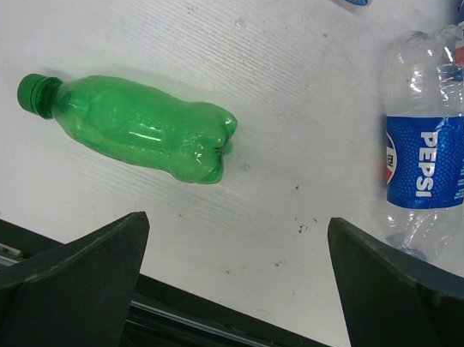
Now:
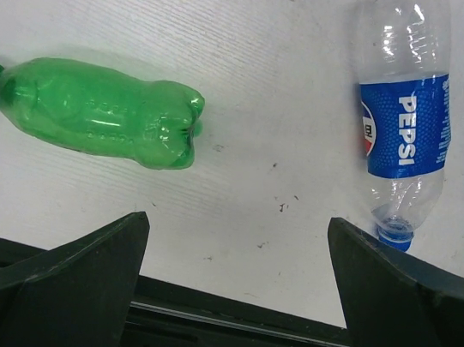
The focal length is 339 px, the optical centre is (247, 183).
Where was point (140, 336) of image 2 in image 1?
[154, 341]
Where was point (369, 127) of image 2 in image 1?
[391, 157]
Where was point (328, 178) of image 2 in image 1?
[347, 204]
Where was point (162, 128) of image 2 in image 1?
[197, 145]
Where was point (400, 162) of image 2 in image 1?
[417, 193]
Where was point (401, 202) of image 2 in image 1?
[415, 232]
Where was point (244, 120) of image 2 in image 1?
[271, 143]
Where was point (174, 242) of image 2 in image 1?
[195, 253]
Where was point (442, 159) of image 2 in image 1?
[460, 196]
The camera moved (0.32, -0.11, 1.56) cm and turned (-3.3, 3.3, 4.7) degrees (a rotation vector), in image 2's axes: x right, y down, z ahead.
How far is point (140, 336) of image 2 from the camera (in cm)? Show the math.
Same point in image 1: (154, 341)
Lens distortion: small
Corrected for the turn = (154, 341) rotated by (3.3, -3.3, -4.7) degrees = (148, 328)
Parallax in x = 148 - 140 = 8 px, too small to triangulate
Depth by eye ~ 32.5 cm
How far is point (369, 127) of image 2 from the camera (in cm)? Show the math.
Same point in image 1: (391, 157)
Lens distortion: small
Corrected for the turn = (391, 157) rotated by (3.3, -3.3, -4.7) degrees = (366, 127)
Parallax in x = 366 - 369 = -3 px, too small to triangulate
Depth by eye ~ 27.7 cm
